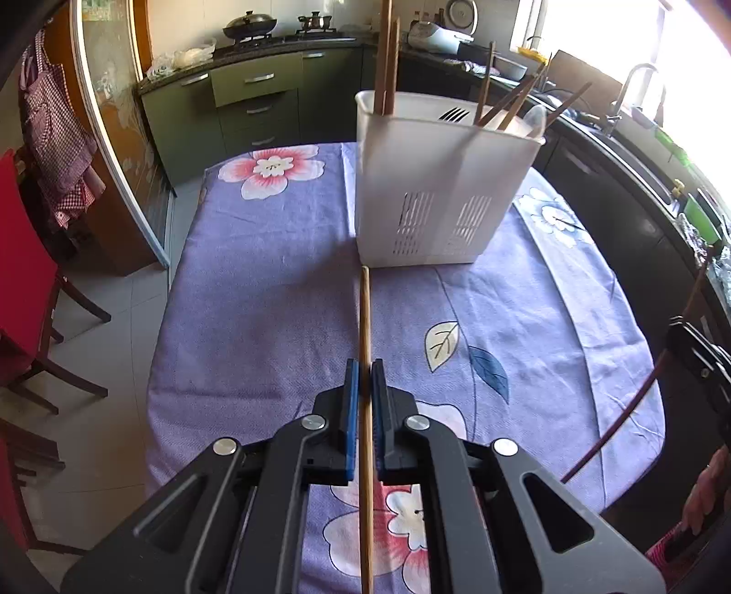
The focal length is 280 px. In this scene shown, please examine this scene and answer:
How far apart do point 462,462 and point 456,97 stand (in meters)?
1.166

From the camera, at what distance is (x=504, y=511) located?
4.7 centimetres

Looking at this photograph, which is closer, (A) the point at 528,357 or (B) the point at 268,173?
(A) the point at 528,357

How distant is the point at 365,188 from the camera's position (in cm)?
19.5

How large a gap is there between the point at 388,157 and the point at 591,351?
0.294 metres

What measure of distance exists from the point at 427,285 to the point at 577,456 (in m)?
0.234

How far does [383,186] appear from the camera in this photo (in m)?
0.190

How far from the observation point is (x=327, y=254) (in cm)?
28.4

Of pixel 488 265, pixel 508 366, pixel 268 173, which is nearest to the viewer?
pixel 508 366

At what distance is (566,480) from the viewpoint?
0.538 ft

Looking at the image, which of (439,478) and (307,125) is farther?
(307,125)

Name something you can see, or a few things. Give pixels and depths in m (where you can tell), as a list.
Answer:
- pale chopstick (364, 329)
- white holder (439, 183): 0.191 m

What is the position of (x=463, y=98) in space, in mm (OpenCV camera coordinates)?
(372, -751, 803)

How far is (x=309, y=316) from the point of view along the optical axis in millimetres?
243

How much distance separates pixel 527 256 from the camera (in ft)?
1.002

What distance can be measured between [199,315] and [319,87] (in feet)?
5.258

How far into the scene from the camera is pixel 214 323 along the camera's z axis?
0.763ft

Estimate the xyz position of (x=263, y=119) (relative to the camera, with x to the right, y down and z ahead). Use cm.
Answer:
(-56.8, -102.8, 129.7)
